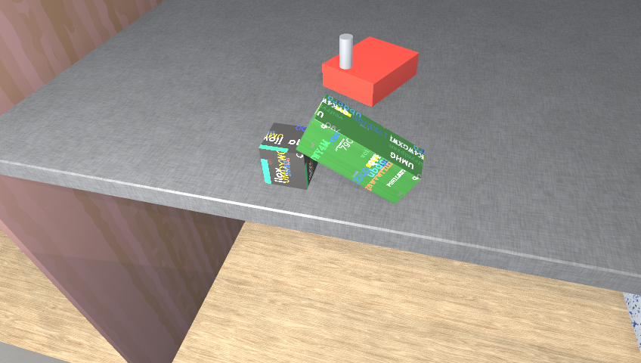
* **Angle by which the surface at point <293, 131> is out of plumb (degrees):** 90
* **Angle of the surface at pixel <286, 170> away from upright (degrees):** 0
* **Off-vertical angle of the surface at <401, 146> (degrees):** 62
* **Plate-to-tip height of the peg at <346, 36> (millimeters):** 44
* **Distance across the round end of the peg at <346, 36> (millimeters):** 19
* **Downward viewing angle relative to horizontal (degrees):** 44
